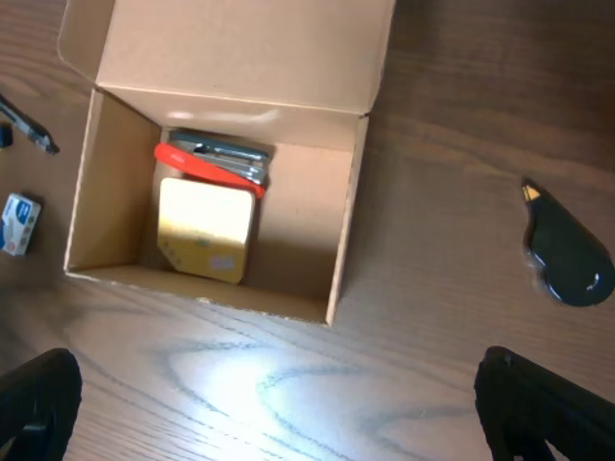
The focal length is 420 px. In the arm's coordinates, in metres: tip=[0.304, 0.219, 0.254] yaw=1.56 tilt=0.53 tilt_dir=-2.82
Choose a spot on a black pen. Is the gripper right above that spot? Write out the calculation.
Black pen: at (32, 128)
Going straight down, the gripper lands at: (324, 304)
Error right in the picture ≈ -0.293 m
Error up in the picture ≈ 0.156 m
Picture right, in the arm's axes = (cos(yaw), sin(yaw)) = (cos(1.56), sin(1.56)) = (0.011, 1.000)
Picture up, in the arm's axes = (-sin(yaw), cos(yaw)) = (-1.000, 0.011)
Move = error right × picture right + error up × picture up = -0.293 × (0.011, 1.000) + 0.156 × (-1.000, 0.011) = (-0.159, -0.291) m
Goal = tip + move = (0.304, 0.219) + (-0.159, -0.291) = (0.145, -0.072) m
Distance to move = √((-0.159)² + (-0.291)²) = 0.332 m
Lined up (within 0.02 m)? 0.332 ≥ 0.02, so no
